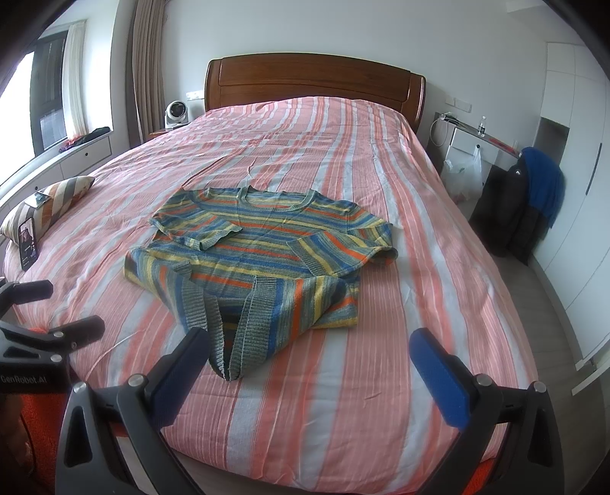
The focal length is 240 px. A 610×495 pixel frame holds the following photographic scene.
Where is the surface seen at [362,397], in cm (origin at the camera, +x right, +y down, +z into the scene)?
(5.7, 14.7, 21.8)

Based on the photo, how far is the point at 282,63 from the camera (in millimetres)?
1343

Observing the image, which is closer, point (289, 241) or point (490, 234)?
point (289, 241)

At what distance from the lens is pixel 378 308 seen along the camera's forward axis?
1.026ft

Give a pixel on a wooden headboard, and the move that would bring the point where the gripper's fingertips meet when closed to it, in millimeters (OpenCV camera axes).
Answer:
(313, 84), offset (27, -1395, 1296)

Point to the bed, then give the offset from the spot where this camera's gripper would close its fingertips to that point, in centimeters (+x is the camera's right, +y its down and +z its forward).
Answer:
[381,381], offset (8.1, 10.0, 10.3)

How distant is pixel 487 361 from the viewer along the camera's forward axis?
0.24 meters

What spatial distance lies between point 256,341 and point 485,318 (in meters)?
0.35

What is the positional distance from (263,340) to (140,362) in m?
0.17

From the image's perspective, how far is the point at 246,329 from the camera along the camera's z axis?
242mm

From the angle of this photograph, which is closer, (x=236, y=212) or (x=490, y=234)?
(x=236, y=212)

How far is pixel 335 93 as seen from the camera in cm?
144.3

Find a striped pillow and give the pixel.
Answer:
(57, 198)

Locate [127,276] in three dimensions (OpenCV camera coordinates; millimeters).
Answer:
(-281, 23, 282)

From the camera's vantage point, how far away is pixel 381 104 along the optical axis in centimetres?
144.1

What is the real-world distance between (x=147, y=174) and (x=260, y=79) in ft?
4.76

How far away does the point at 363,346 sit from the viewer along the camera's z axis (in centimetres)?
26.5

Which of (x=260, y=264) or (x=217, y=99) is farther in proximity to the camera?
(x=217, y=99)

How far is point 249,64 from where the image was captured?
1.36 metres

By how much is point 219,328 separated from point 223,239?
7.59 inches

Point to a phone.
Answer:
(28, 244)
